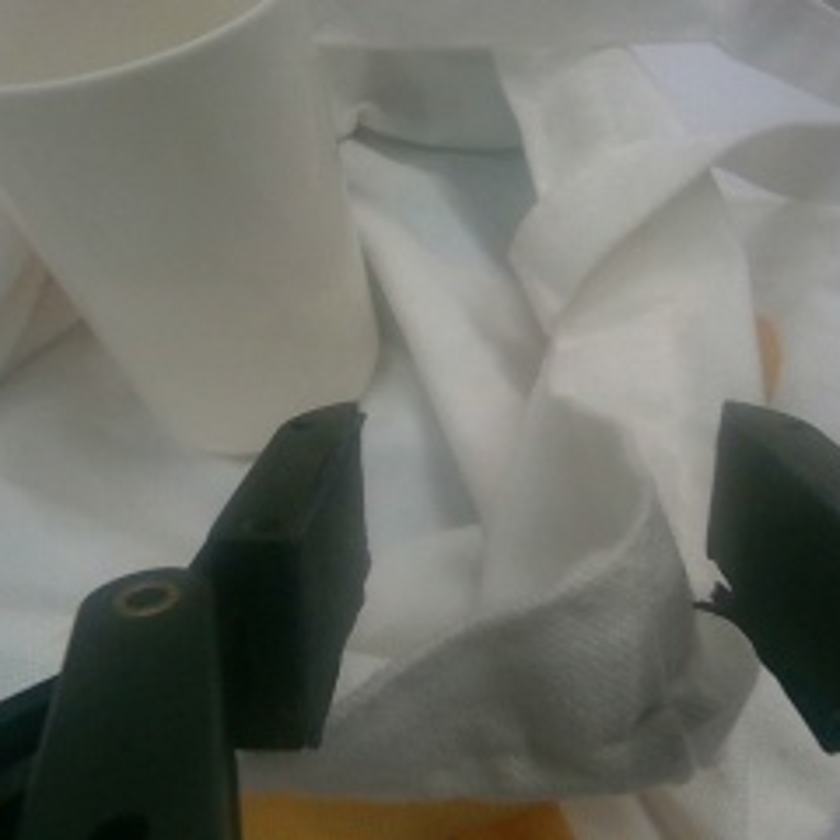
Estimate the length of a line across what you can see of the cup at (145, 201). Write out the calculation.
True span: about 6.2 cm
Edge pixels: (52, 268), (317, 80)
Span in the image = sqrt((317 - 52)^2 + (268 - 80)^2) = 325 px
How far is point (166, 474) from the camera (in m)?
0.189
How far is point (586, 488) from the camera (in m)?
0.118
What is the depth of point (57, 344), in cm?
21.9
